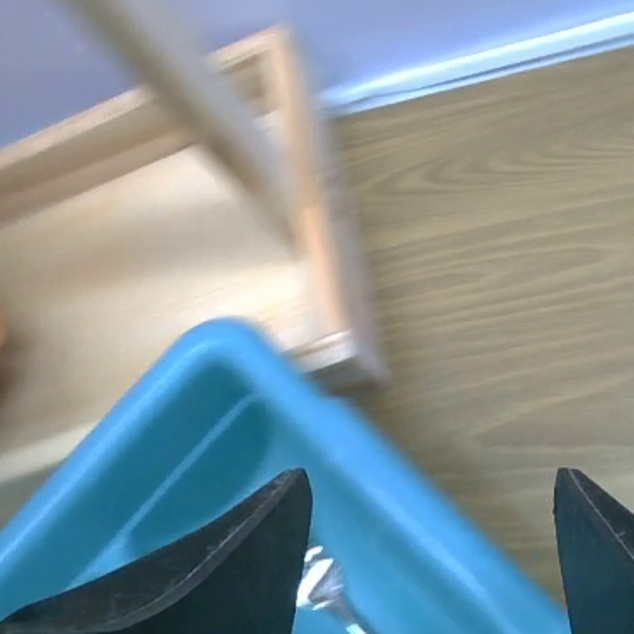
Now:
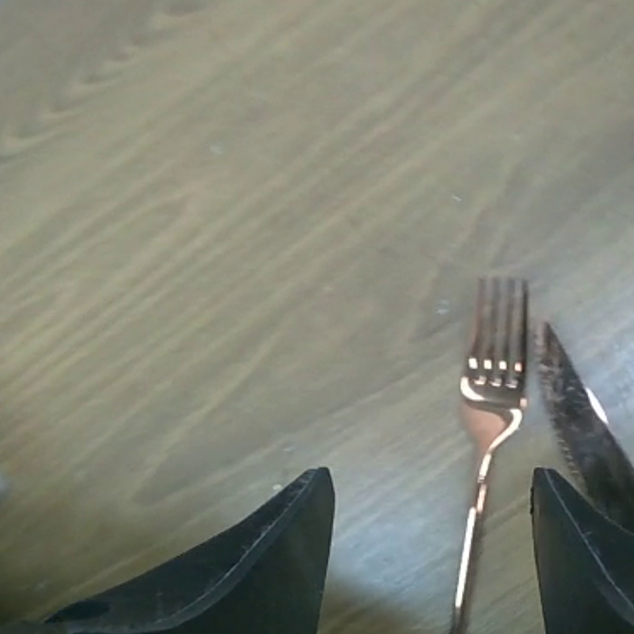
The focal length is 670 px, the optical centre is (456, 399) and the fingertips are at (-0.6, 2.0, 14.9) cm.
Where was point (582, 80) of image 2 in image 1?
out of view
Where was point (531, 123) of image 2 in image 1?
out of view
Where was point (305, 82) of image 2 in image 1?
out of view
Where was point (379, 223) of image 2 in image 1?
out of view
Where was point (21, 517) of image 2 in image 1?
[389, 411]
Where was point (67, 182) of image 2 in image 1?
[526, 205]
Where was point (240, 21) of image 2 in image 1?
out of view
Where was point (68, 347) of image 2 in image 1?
[476, 313]
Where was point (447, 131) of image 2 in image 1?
out of view
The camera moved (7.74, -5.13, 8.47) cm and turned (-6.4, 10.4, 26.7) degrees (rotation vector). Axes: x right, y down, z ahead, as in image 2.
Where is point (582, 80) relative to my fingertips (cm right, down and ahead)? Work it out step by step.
Same point in image 1: out of view, so can't triangulate
Estimated depth ~ 25.6 cm
Right of the camera = (x - centre x) * depth / focal length = (582 - 456) * 25.6 / 670 = 4.8 cm
Down from the camera = (y - centre y) * depth / focal length = (80 - 399) * 25.6 / 670 = -12.2 cm
From the fingertips = (right, down, depth) - fingertips = (4.8, -12.2, 25.6) - (-0.6, 2.0, 14.9) = (5.4, -14.2, 10.7) cm
Between the fingers? no
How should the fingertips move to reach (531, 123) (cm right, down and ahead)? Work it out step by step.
Same point in image 1: out of view, so can't triangulate
Estimated depth ~ 25.7 cm
Right of the camera = (x - centre x) * depth / focal length = (531 - 456) * 25.7 / 670 = 2.9 cm
Down from the camera = (y - centre y) * depth / focal length = (123 - 399) * 25.7 / 670 = -10.6 cm
From the fingertips = (right, down, depth) - fingertips = (2.9, -10.6, 25.7) - (-0.6, 2.0, 14.9) = (3.5, -12.6, 10.8) cm
Between the fingers? no
